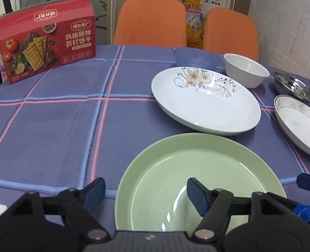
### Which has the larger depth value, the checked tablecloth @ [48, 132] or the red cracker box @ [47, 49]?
The red cracker box

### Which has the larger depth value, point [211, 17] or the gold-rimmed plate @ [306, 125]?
Point [211, 17]

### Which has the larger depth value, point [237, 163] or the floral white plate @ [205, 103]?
The floral white plate @ [205, 103]

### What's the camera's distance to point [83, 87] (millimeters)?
~306 mm

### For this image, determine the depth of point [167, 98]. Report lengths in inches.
~11.1 in

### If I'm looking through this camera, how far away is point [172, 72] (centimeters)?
~32.4 cm

